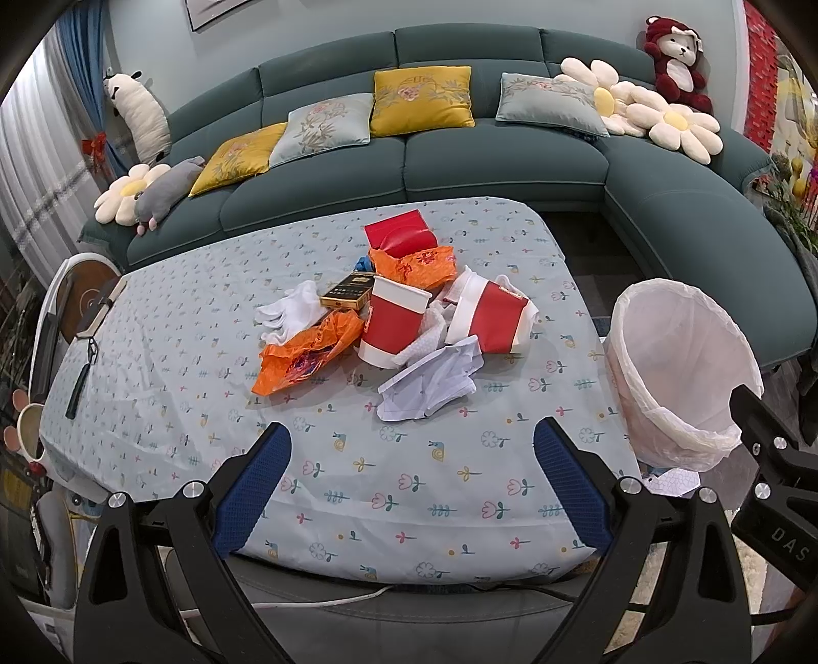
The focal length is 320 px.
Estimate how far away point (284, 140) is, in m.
1.007
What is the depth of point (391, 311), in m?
0.303
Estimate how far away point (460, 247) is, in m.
0.460
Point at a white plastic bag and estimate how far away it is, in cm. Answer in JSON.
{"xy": [677, 353], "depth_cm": 36.7}
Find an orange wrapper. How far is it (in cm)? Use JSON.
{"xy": [291, 362], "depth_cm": 35.3}
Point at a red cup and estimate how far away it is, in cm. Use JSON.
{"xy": [396, 305], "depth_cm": 30.0}
